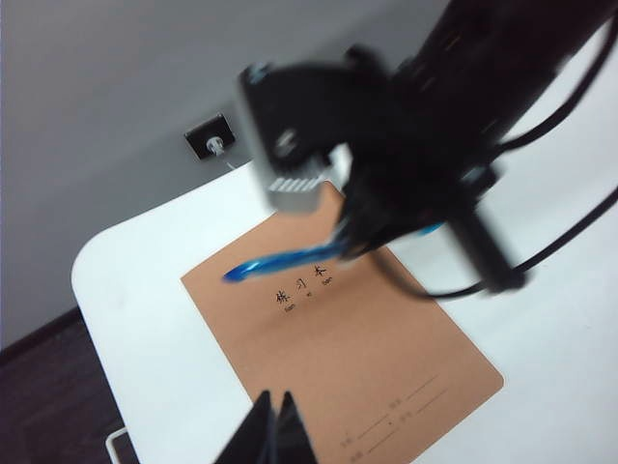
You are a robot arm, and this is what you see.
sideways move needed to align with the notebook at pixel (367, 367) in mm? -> 50 mm to the right
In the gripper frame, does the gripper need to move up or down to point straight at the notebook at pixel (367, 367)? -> down
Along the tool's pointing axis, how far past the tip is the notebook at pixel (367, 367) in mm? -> 208 mm
